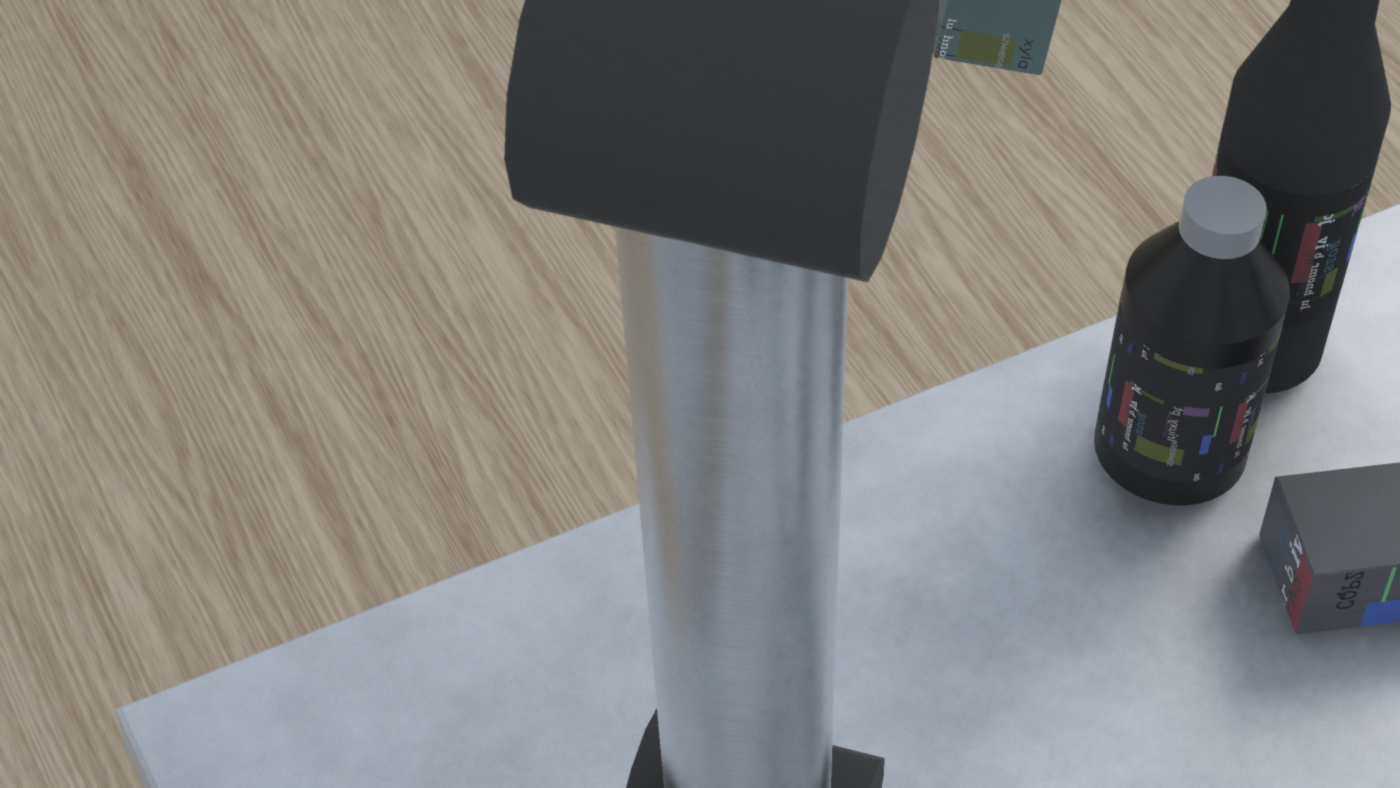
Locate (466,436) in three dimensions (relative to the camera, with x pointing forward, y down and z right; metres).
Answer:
(2.164, 0.033, -0.183)

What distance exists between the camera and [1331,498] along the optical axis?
3.432 ft

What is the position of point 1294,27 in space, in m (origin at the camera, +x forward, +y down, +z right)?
(1.010, -0.134, 0.218)

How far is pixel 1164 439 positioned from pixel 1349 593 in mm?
91

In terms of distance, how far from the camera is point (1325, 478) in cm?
105.2

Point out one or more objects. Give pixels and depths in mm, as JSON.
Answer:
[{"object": "bottle", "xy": [1192, 349], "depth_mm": 1022}]

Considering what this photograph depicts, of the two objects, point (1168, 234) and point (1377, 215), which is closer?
point (1168, 234)

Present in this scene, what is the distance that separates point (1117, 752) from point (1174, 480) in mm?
122

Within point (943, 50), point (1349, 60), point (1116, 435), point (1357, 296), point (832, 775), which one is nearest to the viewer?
point (832, 775)

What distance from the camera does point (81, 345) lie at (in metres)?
2.220

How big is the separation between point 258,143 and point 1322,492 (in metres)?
1.485

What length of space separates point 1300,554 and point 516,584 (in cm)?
29.7

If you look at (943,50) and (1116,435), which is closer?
(943,50)

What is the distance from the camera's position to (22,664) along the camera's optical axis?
2016 mm

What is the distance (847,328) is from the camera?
2.244 m

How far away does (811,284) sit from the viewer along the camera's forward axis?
578mm

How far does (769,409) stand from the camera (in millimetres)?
610

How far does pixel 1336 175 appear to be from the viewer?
1.036 meters
